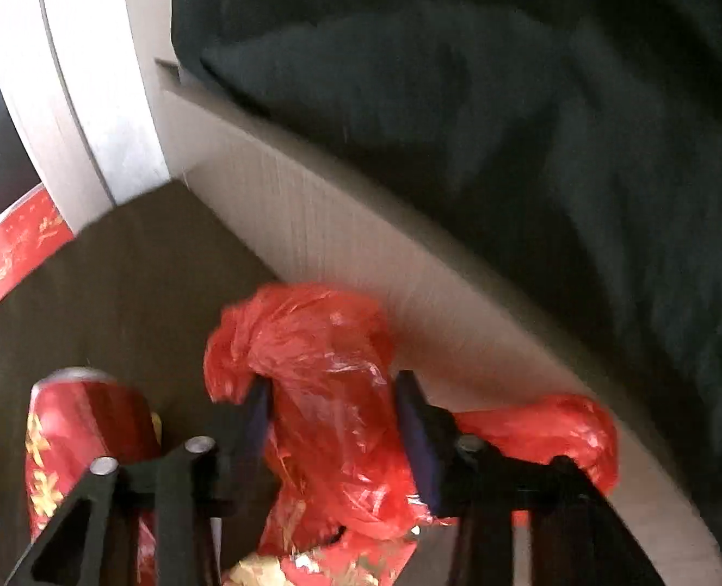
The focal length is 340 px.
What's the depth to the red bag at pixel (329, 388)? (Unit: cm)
9.3 centimeters

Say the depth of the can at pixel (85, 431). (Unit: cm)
8.5 centimeters

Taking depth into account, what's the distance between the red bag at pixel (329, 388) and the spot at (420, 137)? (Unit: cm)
7.0 centimeters

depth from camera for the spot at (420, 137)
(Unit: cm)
6.9 centimeters

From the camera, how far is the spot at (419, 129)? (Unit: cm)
6.7 centimeters

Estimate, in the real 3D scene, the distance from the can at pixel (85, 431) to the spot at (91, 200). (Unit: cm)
25.5 centimeters

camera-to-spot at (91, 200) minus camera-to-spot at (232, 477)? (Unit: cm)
17.0 centimeters

